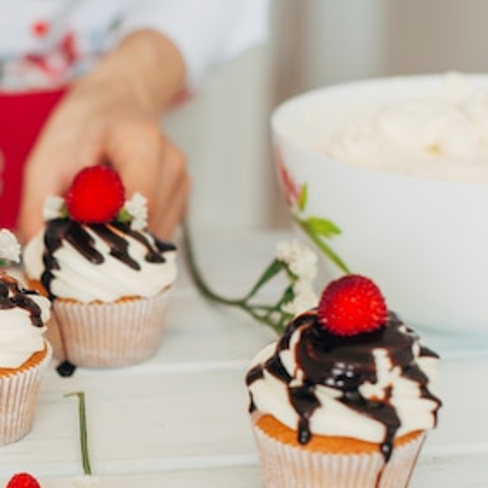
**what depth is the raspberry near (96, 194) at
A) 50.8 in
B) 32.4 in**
B

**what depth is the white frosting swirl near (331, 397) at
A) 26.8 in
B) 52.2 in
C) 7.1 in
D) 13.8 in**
A

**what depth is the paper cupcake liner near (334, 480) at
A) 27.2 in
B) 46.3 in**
A

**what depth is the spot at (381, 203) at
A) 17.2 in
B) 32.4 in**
B

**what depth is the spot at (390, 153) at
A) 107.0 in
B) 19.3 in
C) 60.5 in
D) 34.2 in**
D

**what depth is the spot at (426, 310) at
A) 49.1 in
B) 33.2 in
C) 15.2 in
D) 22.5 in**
B

